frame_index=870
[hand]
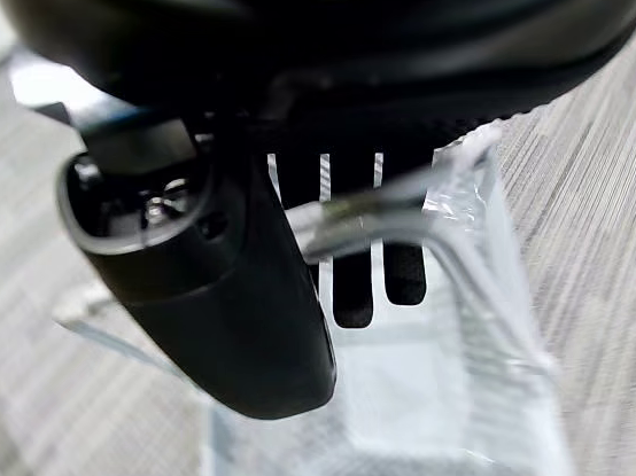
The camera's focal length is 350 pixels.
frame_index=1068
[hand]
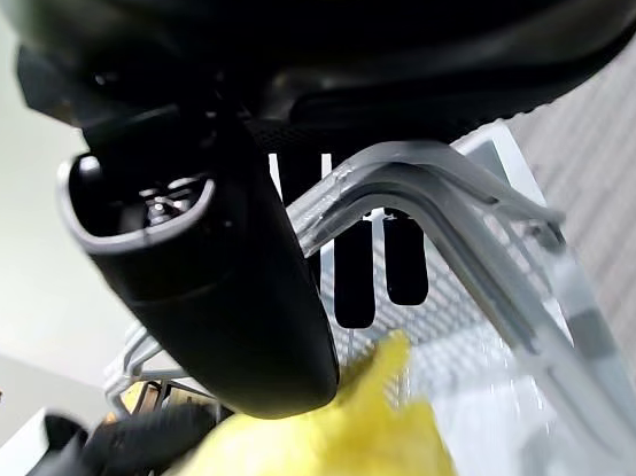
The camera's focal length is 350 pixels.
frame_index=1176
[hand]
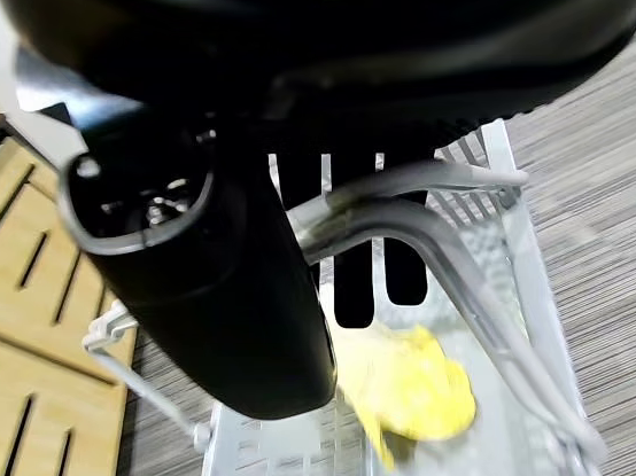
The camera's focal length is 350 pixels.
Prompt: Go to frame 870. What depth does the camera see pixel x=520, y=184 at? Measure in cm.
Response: around 76.1 cm

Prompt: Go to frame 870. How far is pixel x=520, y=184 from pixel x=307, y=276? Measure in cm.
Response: around 82.8 cm

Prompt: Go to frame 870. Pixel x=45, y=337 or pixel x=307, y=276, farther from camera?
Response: pixel x=45, y=337

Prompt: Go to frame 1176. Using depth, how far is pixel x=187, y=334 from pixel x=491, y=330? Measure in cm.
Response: around 9.1 cm

